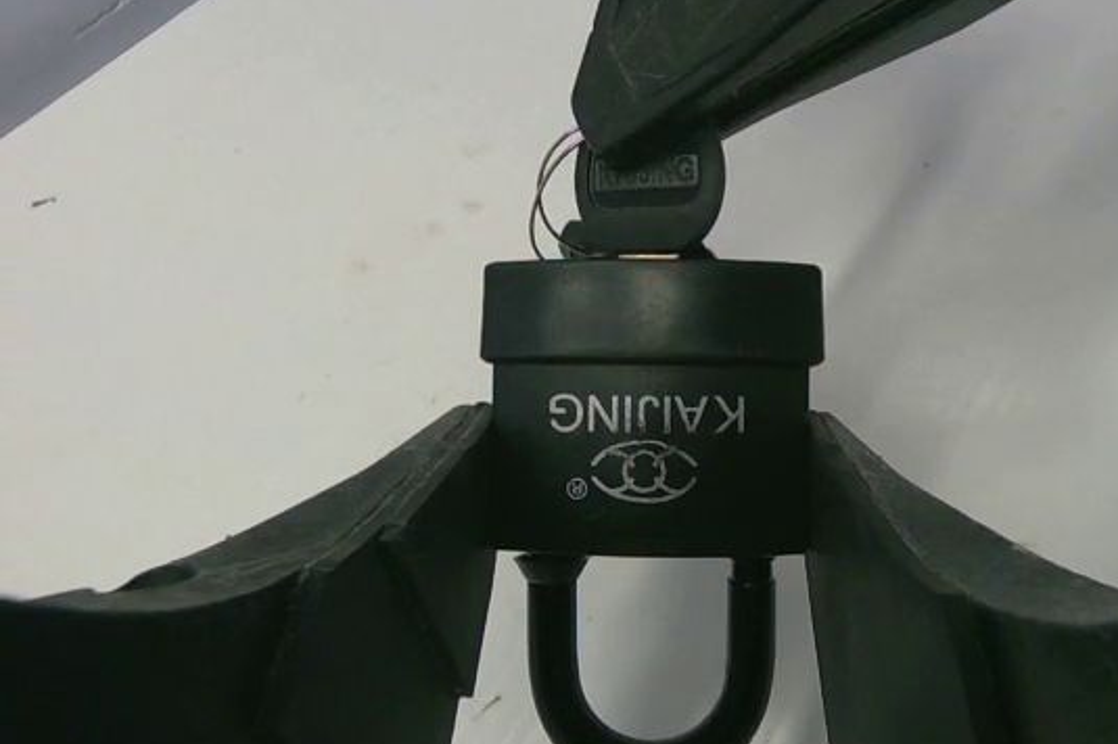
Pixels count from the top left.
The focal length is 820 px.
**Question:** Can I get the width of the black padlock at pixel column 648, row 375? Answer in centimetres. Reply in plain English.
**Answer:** The black padlock at pixel column 648, row 375 has a width of 5.1 centimetres.

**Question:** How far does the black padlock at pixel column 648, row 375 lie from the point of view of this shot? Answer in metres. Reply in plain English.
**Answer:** The estimated depth of the black padlock at pixel column 648, row 375 from the camera is 0.130 metres.

